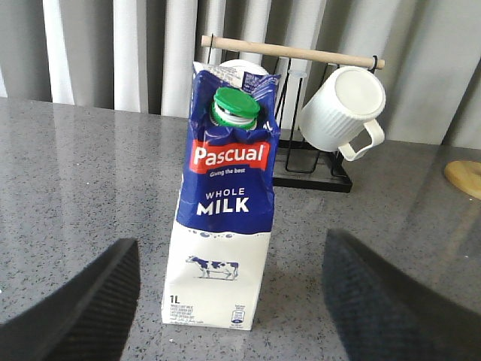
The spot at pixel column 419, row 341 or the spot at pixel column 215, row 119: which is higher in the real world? The spot at pixel column 419, row 341
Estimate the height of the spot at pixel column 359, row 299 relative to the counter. Around 204 millimeters
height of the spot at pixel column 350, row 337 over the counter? Around 192 millimeters
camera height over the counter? Around 271 millimeters
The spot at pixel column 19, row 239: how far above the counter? Around 0 millimeters
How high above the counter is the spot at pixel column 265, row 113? Around 185 millimeters
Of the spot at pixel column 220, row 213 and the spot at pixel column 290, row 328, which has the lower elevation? The spot at pixel column 290, row 328
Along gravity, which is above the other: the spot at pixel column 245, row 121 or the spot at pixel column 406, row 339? The spot at pixel column 406, row 339
